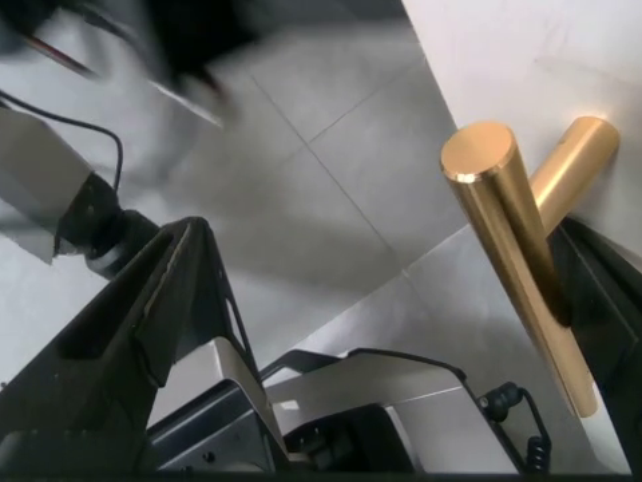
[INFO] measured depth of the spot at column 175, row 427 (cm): 45
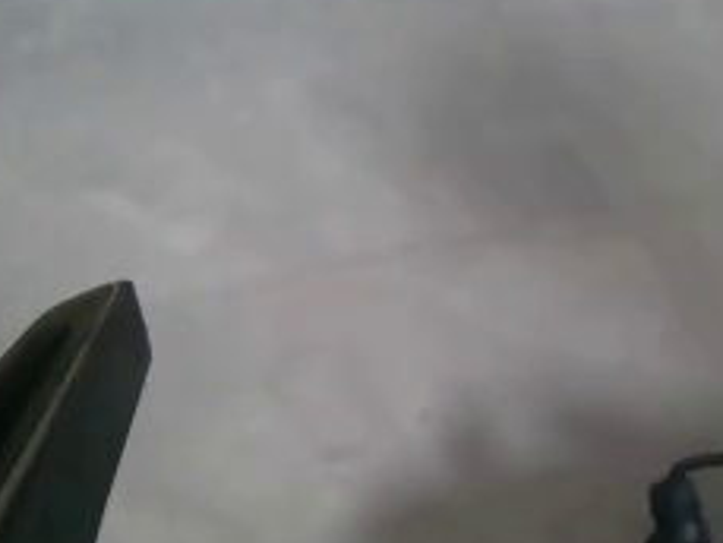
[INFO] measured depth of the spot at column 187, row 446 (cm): 72
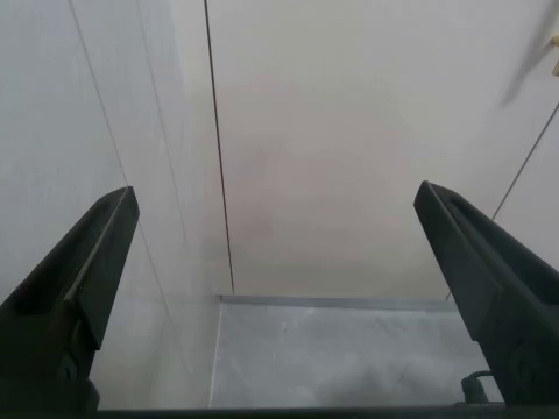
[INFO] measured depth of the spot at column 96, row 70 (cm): 21
